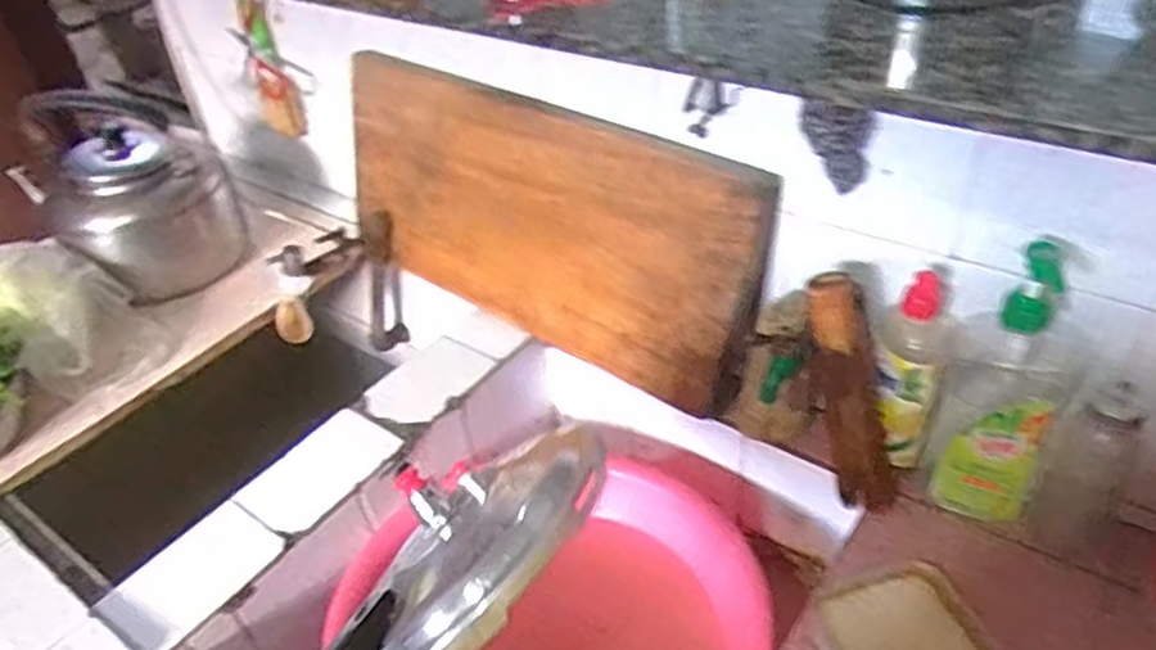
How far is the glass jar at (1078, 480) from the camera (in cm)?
69.3
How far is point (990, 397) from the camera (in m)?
0.663
